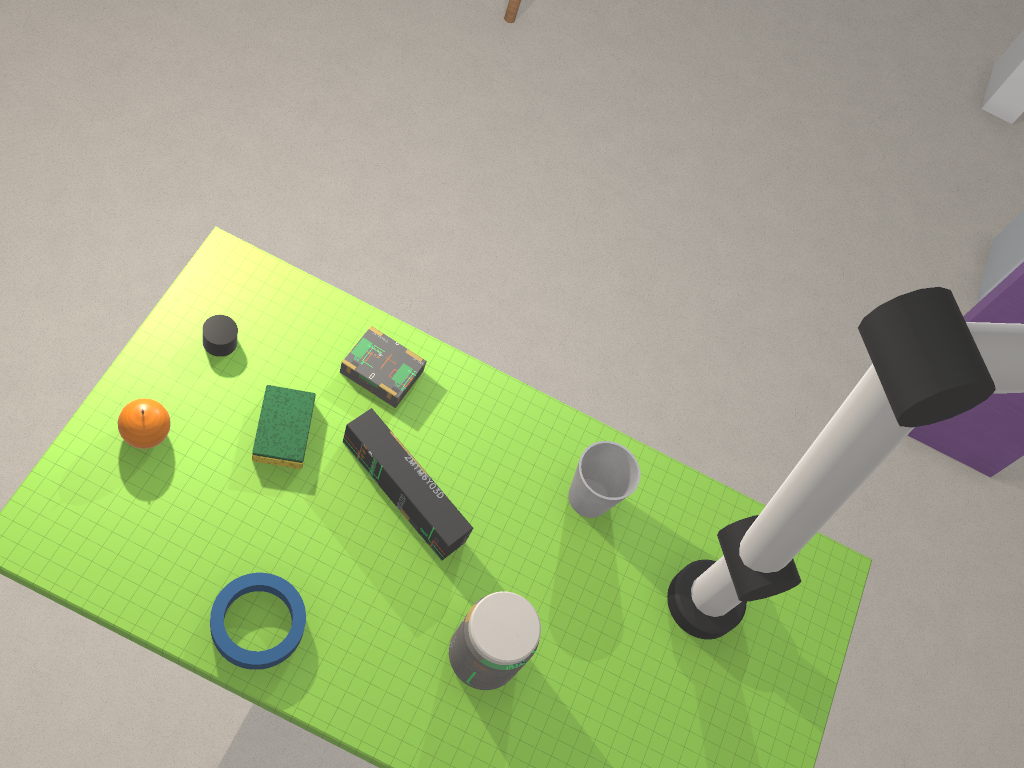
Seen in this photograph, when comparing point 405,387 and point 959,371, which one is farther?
point 405,387

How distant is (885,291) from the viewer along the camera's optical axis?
8.972 feet

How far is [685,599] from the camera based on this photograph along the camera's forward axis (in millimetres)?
1402

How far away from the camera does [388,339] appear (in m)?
1.483

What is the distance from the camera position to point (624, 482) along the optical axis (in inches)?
56.55

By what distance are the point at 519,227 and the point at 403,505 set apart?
51.16 inches

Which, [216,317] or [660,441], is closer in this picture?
[216,317]

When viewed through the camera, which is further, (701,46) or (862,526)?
(701,46)

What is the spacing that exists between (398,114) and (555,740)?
1712 millimetres

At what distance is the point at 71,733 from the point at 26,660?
0.148 metres

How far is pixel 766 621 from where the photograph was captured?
145.1cm

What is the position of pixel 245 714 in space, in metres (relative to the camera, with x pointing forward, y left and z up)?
(1.972, 0.458, -0.568)

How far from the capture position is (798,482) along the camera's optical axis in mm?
1056

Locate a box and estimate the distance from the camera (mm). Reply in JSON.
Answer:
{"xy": [407, 484], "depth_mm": 1371}

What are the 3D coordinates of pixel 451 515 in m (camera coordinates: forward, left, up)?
(1.365, 0.072, -0.156)

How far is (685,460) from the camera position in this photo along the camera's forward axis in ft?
7.869

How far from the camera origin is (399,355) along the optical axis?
4.843ft

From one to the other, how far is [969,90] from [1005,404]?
3.879 ft
